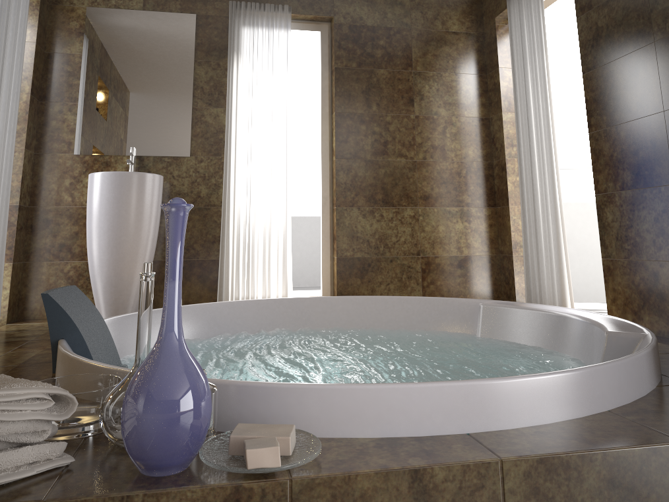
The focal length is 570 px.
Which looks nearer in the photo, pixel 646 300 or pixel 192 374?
pixel 192 374

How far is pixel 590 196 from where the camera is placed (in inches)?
162

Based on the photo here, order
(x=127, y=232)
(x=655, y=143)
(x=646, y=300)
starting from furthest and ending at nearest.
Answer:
(x=127, y=232), (x=646, y=300), (x=655, y=143)

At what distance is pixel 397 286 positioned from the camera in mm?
4305

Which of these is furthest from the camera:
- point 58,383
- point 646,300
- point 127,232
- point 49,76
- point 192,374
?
point 49,76

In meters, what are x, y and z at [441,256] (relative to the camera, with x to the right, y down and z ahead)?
(0.80, 0.03, 4.37)

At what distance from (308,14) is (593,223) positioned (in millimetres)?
2601

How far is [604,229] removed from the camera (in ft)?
10.6

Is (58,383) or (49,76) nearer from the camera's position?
(58,383)

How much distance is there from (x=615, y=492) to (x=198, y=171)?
3.42 metres

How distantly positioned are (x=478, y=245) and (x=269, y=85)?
78.4 inches

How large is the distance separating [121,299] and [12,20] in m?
1.75

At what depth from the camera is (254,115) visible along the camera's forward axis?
159 inches

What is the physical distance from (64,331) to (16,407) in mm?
786

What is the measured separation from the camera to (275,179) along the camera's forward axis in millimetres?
4102

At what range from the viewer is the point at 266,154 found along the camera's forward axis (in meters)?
4.06

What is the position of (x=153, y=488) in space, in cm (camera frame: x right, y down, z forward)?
(-25, 32, 90)

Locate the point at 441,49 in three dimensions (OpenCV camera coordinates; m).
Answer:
(0.87, -1.59, 4.37)

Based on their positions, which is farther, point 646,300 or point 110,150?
point 110,150

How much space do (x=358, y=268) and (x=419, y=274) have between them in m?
0.46

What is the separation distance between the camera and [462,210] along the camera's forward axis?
4.40 m

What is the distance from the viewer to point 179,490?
0.90 meters

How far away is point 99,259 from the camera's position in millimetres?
3527
